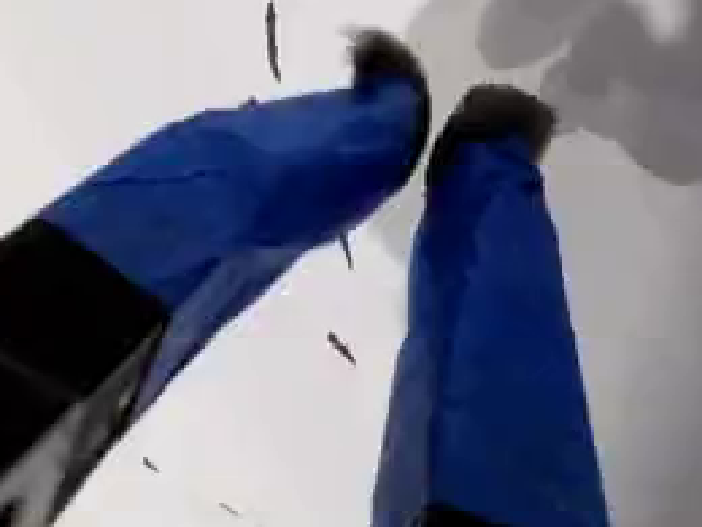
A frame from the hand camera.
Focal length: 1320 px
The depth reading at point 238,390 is 24.8 centimetres.
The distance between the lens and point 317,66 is 21.6 centimetres.
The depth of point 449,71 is 20.0 centimetres.
